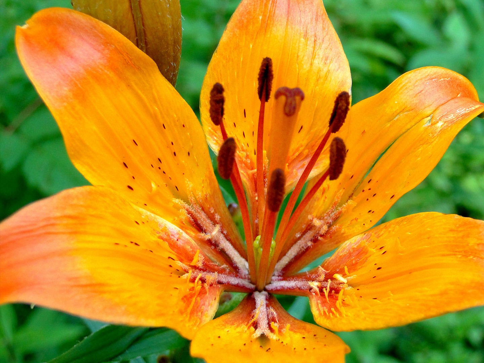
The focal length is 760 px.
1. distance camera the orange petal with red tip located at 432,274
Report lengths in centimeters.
15.7 centimetres
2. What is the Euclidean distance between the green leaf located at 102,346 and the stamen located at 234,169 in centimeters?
5.0 centimetres
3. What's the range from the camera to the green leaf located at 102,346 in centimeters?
15.6 centimetres
